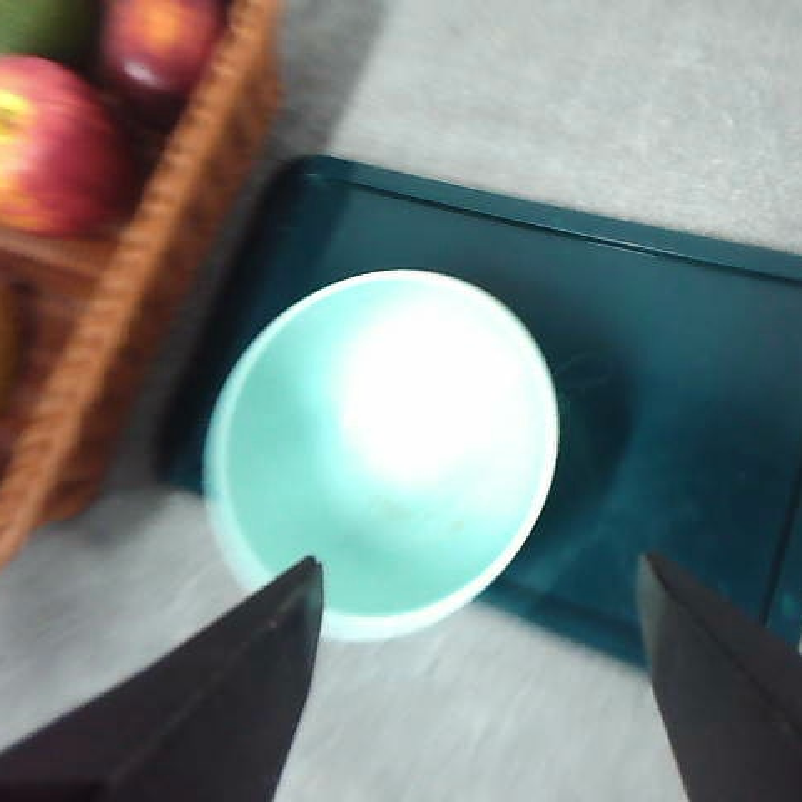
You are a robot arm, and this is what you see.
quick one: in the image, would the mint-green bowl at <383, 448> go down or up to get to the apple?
up
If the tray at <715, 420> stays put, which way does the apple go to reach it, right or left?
right
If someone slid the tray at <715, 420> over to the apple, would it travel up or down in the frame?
up
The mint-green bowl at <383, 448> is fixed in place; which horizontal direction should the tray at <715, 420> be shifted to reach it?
left
